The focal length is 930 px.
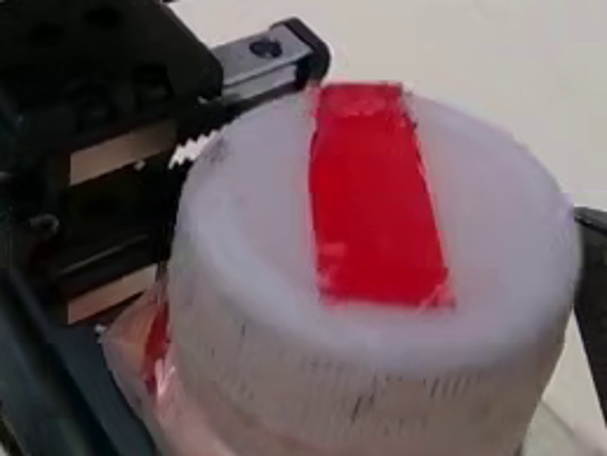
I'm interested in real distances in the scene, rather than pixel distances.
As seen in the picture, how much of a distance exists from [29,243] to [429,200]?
0.223 feet

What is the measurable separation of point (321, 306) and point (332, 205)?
1.2cm

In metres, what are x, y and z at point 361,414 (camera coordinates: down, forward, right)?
(0.018, 0.091, 0.005)

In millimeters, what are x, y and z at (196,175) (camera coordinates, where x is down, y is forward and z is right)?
(-6, 101, -12)

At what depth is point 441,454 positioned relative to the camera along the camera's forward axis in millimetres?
96

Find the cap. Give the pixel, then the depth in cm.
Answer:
(370, 276), 9.2 cm

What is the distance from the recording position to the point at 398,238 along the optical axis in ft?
0.310

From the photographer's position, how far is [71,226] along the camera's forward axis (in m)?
0.145

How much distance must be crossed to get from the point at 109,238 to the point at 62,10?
3.8 cm

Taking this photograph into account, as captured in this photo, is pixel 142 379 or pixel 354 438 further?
pixel 142 379

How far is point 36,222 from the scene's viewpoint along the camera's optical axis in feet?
0.455

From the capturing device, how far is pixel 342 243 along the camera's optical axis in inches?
3.69

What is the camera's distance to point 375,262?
93 mm

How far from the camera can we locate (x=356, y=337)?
8.7 cm

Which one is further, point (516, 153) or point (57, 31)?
point (57, 31)

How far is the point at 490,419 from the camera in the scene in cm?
9.5
